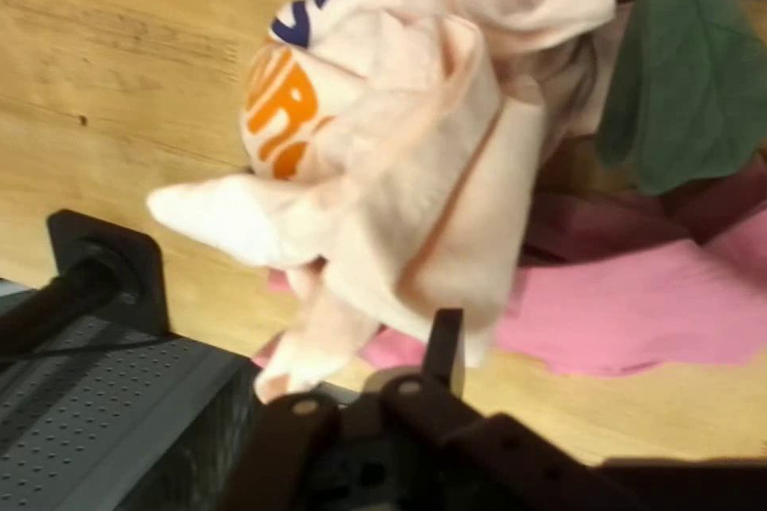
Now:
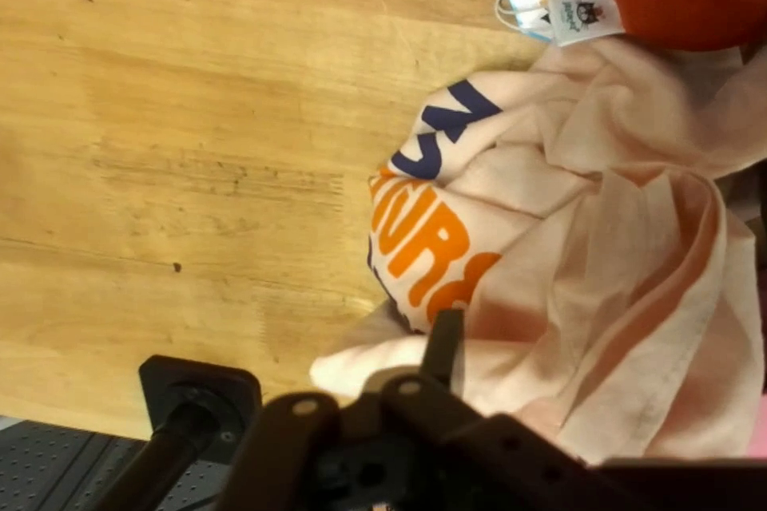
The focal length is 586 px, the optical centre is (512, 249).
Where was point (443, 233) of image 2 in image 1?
[295, 94]
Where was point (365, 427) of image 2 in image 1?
on the gripper
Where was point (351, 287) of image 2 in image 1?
[242, 160]
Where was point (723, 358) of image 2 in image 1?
[481, 211]
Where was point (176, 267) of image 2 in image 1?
[82, 120]
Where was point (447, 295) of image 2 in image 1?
[293, 154]
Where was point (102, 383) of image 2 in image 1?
[16, 232]
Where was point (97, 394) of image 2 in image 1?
[11, 242]
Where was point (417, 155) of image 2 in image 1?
[291, 21]
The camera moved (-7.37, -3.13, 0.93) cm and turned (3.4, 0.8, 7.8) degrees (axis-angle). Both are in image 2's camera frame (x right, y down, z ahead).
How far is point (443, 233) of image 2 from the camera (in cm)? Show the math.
Match in image 1: (295, 94)
Lens distortion: small
Without the rotation = (295, 94) rotated by (-3.4, -0.8, -7.8) degrees = (272, 161)
Disparity in x = 272 - 443 = -171 px
Pixels from centre = 272 - 512 = -240 px
Depth = (focal length · move right - pixels from centre · move ahead) / disparity = (586 · (-7.37) - (-240) · 0.93) / (-171) = (-4318.82 - (-223.2)) / (-171) = -4095.62 / (-171) = 24.0 cm
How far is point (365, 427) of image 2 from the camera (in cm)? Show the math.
Match in image 1: it moves with the camera, so can't triangulate
Depth ≈ 11.1 cm
